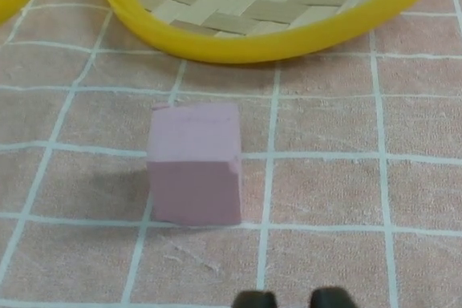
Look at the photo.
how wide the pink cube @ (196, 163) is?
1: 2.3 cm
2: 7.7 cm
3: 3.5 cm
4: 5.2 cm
3

